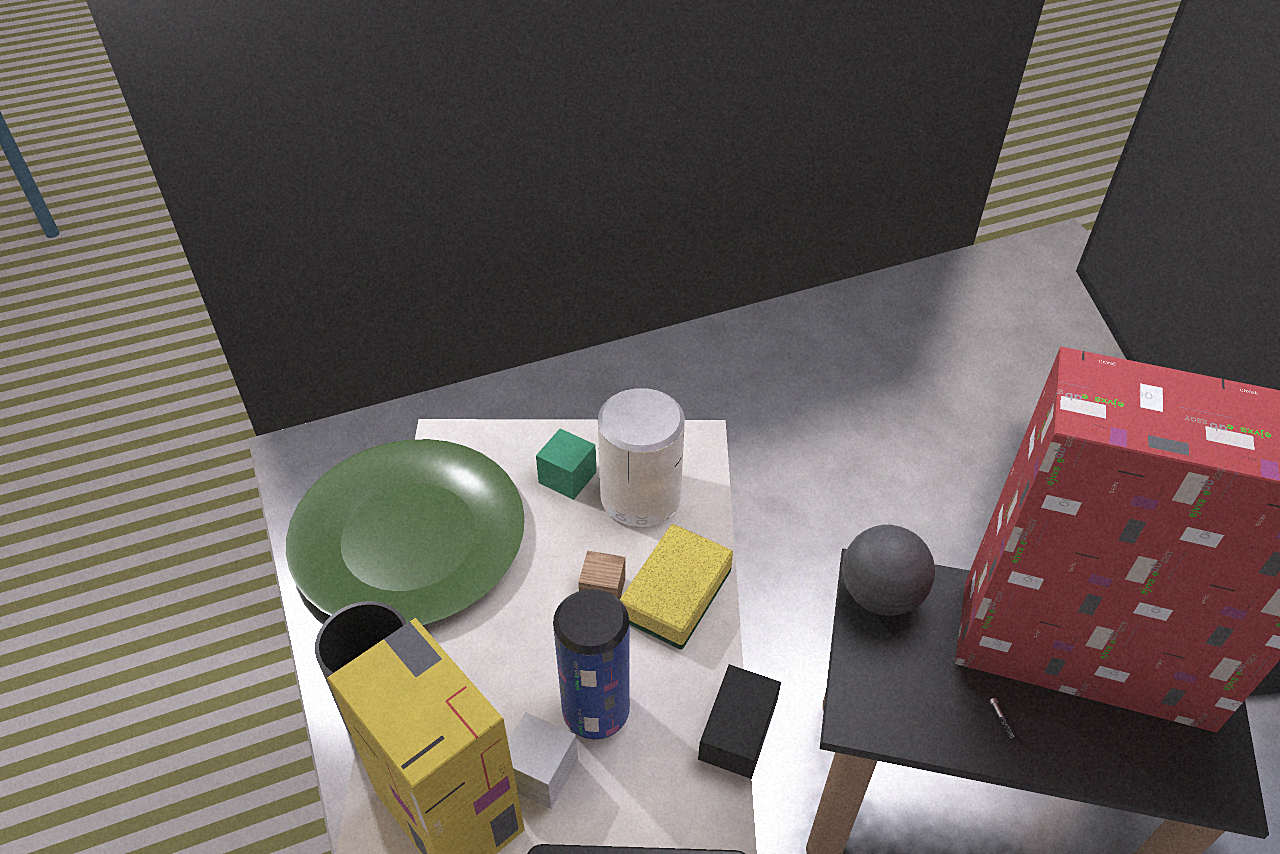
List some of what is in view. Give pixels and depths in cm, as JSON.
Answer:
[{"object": "block", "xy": [542, 758], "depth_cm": 77.0}]

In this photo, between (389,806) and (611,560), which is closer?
(389,806)

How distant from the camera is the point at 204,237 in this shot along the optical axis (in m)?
1.05

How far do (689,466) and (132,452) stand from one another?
1.30 meters

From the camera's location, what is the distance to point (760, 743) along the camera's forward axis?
79.2 cm

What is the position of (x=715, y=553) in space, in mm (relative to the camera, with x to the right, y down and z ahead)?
(64, 107, 908)

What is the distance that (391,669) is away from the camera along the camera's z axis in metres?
0.67

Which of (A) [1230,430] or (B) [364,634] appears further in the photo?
(B) [364,634]

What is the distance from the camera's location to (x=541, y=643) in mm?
882

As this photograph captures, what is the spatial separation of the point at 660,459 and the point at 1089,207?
6.148 feet

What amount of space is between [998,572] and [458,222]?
0.75 m

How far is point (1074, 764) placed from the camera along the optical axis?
61.7 cm

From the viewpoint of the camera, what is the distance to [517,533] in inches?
36.97

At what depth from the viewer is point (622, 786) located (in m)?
0.80

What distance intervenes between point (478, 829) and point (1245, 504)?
506mm

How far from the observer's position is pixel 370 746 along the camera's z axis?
67.3 cm

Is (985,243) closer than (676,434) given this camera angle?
No

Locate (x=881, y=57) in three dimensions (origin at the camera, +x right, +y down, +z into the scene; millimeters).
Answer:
(273, -417, 1208)
